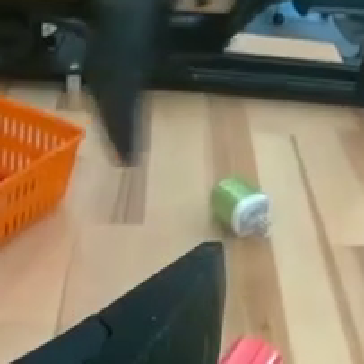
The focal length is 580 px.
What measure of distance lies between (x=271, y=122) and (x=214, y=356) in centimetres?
48.9

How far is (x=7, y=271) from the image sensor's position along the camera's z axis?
0.38 meters

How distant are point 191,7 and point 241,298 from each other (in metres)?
0.21

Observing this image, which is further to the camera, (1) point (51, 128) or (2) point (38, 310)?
(1) point (51, 128)

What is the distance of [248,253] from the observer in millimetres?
405

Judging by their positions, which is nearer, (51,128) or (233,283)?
(233,283)

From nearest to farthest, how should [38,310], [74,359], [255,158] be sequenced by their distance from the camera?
[74,359] < [38,310] < [255,158]

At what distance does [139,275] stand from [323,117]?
29.5 cm

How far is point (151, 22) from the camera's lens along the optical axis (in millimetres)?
192

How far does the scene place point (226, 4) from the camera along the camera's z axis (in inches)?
9.09

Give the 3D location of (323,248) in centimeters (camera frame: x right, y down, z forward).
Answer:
(10.4, 4.9, 41.5)

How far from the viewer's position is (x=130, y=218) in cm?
43.1

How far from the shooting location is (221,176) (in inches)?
19.02

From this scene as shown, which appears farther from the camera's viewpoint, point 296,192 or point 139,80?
point 296,192

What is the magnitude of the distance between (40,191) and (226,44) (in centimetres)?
19.3

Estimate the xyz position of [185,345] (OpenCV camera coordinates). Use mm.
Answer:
(1, 22, 79)

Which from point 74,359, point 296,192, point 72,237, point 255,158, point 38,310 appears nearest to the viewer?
point 74,359

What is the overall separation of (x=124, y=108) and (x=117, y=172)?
0.30 m

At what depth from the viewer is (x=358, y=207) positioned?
1.504ft

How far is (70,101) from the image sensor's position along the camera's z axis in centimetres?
57.0

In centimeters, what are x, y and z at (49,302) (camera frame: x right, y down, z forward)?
(-7.5, 7.0, 36.1)

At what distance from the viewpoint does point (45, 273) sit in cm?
38.0
